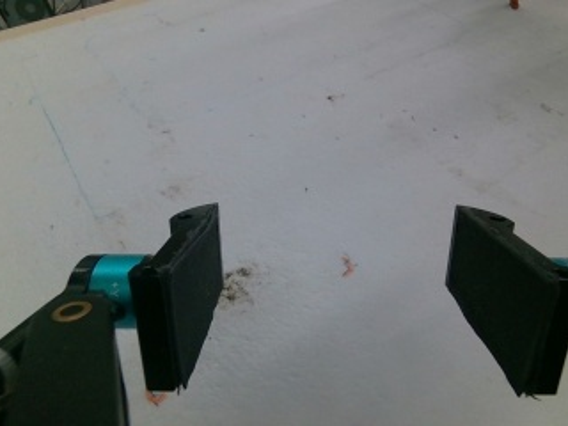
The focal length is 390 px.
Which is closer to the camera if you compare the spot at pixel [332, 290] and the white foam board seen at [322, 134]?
The spot at pixel [332, 290].
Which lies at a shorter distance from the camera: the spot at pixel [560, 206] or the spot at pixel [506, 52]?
The spot at pixel [560, 206].
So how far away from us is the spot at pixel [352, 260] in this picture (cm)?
18.9 centimetres.
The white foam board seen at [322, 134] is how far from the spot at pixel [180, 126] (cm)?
9.7 centimetres.
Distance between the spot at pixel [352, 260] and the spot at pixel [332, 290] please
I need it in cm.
2.0 centimetres.
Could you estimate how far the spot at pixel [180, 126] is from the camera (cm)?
26.7 centimetres.
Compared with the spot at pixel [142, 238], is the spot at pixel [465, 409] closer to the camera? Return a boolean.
True
